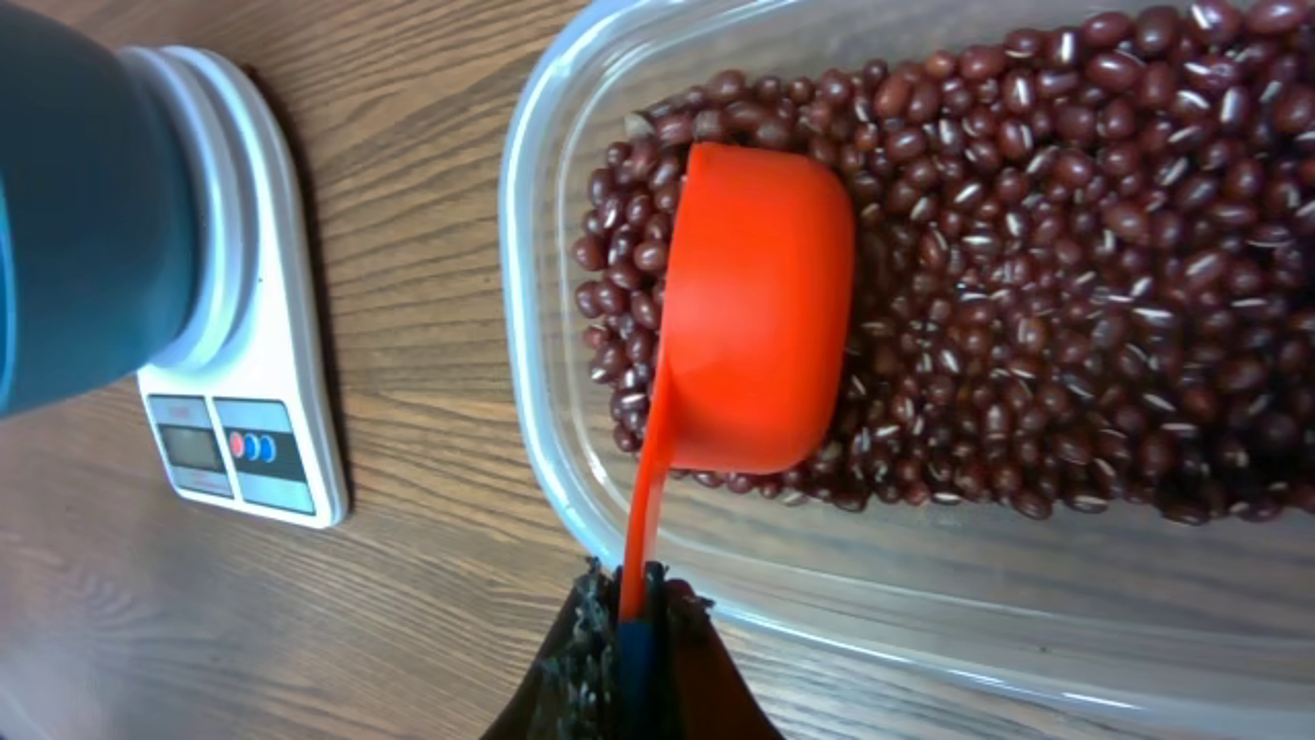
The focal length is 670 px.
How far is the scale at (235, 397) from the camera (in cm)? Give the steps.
Physical size ≈ 21.4 cm
Edge pixels: (181, 48), (254, 515)
Size in the image = √((254 - 181)² + (515 - 48)²) = 473 px
Depth = focal length × physical size / size in the image = 670 × 21.4 / 473 = 30.3 cm
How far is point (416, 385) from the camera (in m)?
0.272
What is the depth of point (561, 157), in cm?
13.2
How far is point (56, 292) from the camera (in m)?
0.222
